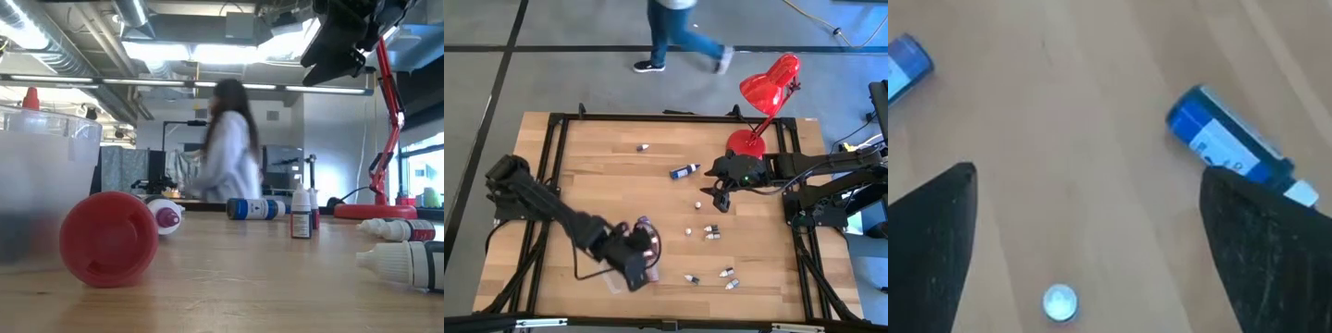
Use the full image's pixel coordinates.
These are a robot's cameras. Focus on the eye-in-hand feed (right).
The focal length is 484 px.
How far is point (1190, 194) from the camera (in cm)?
30.6
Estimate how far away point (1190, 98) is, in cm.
30.0
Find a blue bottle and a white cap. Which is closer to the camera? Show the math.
Blue bottle: at (1233, 151), depth ~ 28.4 cm
White cap: at (1058, 302), depth ~ 24.9 cm
Compare the depths: 24.9 < 28.4
Closer to the camera: white cap
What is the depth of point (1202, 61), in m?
0.35
